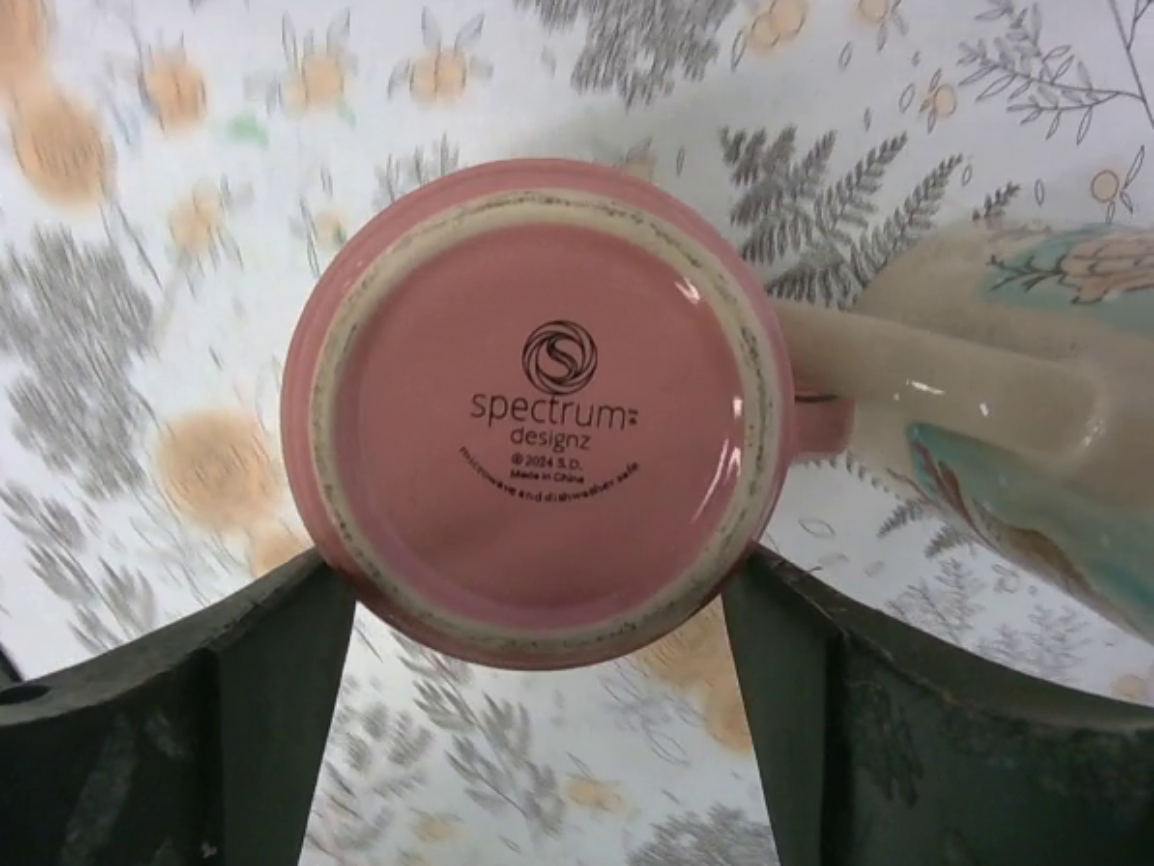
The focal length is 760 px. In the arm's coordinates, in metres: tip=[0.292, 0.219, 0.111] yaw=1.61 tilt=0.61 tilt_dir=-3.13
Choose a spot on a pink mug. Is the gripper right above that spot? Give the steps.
Pink mug: at (542, 430)
Spot straight below the gripper: (534, 561)
Error right in the picture ≈ 0.001 m
Error up in the picture ≈ 0.030 m
Picture right, in the arm's axes = (cos(yaw), sin(yaw)) = (cos(1.61), sin(1.61)) = (-0.039, 0.999)
Picture up, in the arm's axes = (-sin(yaw), cos(yaw)) = (-0.999, -0.039)
Move = error right · picture right + error up · picture up = 0.001 · (-0.039, 0.999) + 0.030 · (-0.999, -0.039) = (-0.030, 0.000) m
Goal = tip + move = (0.292, 0.219) + (-0.030, 0.000) = (0.262, 0.219) m
Length of the move = √((-0.030)² + 0.000²) = 0.030 m
Lined up (within 0.02 m)? 0.030 ≥ 0.02, so no
